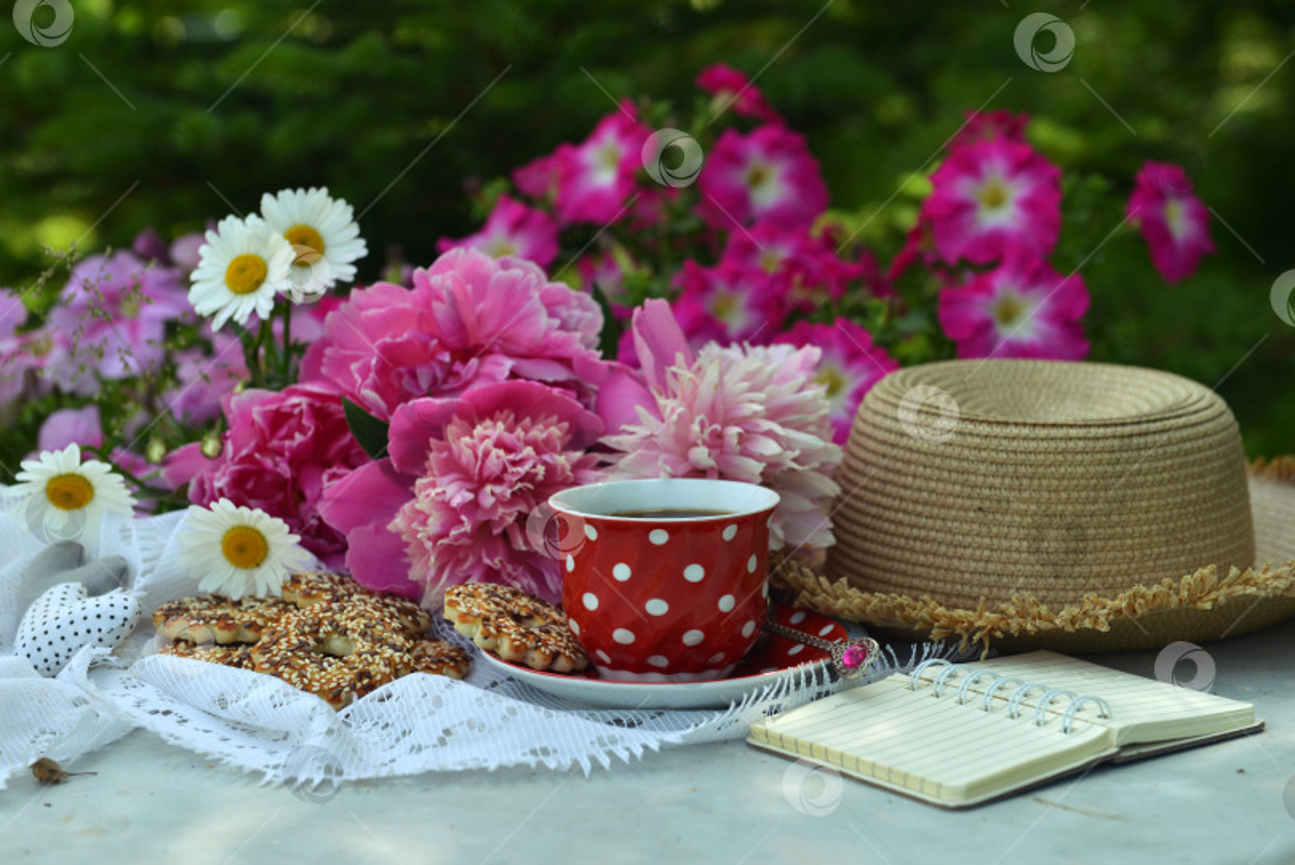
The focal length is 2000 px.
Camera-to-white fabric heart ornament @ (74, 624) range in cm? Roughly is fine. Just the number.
82
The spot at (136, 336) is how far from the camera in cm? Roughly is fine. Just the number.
103
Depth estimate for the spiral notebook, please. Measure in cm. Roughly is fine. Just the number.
74
